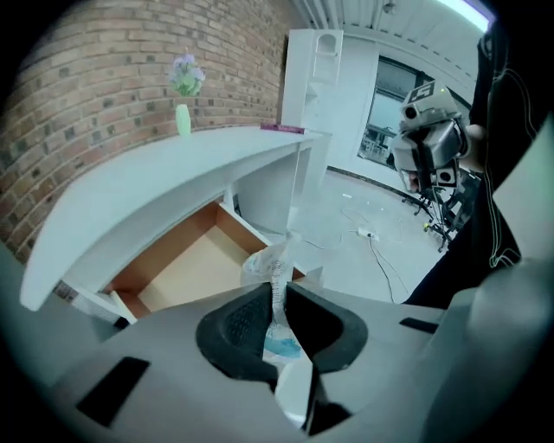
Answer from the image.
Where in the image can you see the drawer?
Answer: (x=182, y=268)
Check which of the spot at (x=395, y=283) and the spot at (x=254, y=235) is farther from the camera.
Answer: the spot at (x=395, y=283)
